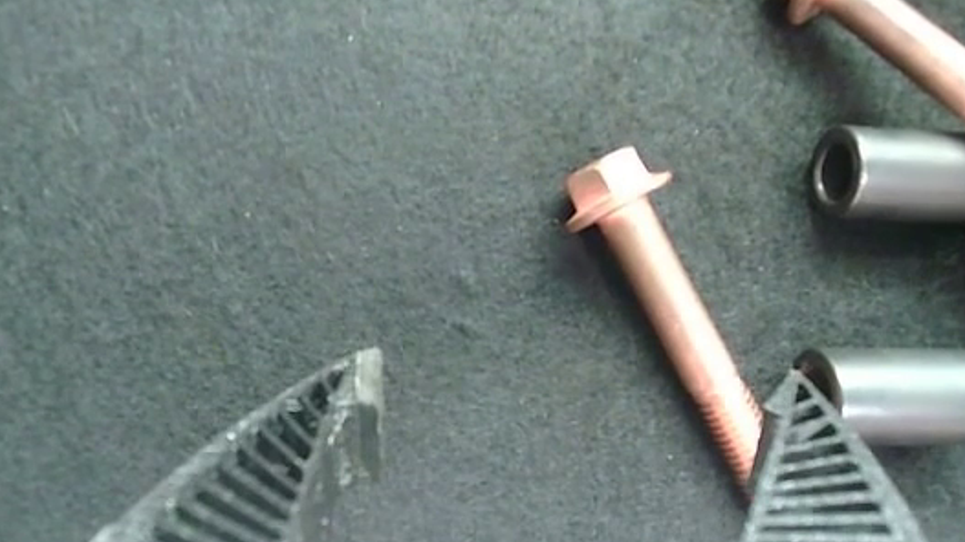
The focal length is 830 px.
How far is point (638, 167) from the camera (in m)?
0.150
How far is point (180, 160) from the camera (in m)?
0.156
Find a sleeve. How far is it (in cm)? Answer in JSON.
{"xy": [920, 392], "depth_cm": 14.6}
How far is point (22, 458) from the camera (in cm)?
14.3
